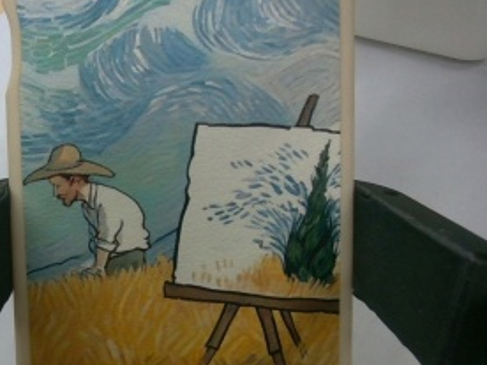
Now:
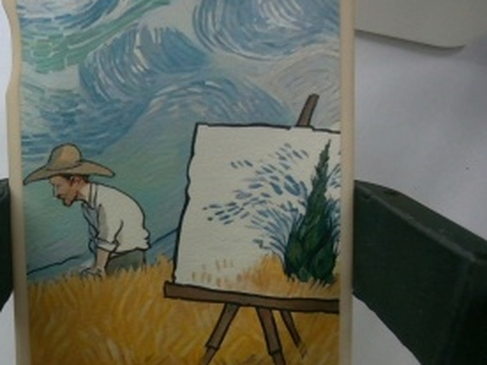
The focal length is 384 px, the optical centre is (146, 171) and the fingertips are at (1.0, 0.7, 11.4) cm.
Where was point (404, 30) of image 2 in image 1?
[423, 41]
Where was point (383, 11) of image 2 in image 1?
[401, 21]
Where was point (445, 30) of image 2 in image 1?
[465, 43]
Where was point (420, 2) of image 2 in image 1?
[440, 13]
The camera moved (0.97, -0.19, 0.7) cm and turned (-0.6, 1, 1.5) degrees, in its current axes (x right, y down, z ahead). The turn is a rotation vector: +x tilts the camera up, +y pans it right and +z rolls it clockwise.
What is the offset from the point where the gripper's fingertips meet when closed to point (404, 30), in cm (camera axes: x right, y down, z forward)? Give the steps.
Same point in image 1: (423, 41)
Lens distortion: small
Corrected for the turn = (423, 41) rotated by (0.6, -1, -1.5) degrees = (410, 31)
Disparity in x = 410 - 404 = 6 px, too small to triangulate
Depth by eye: about 23.3 cm
Right of the camera: about 15.9 cm
Down from the camera: about -8.6 cm
From the fingertips = (right, down, depth) - fingertips = (15.9, -8.6, 23.3) - (1.0, 0.7, 11.4) = (14.9, -9.3, 11.9) cm
Between the fingers? no
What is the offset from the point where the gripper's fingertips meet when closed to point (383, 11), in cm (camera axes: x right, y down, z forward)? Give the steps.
Same point in image 1: (401, 21)
Lens distortion: small
Corrected for the turn = (401, 21) rotated by (0.6, -1, -1.5) degrees = (388, 12)
Disparity in x = 388 - 383 = 5 px, too small to triangulate
Depth by eye: about 23.2 cm
Right of the camera: about 14.5 cm
Down from the camera: about -9.8 cm
From the fingertips = (right, down, depth) - fingertips = (14.5, -9.8, 23.2) - (1.0, 0.7, 11.4) = (13.5, -10.5, 11.8) cm
Between the fingers? no
